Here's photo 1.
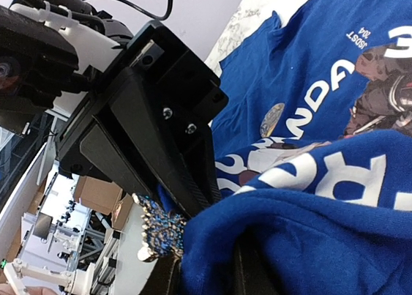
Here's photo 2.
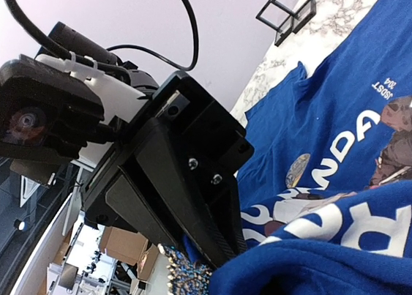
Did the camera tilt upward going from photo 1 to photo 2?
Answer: Yes
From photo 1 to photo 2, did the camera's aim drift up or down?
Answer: Up
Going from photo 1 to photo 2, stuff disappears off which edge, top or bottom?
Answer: Bottom
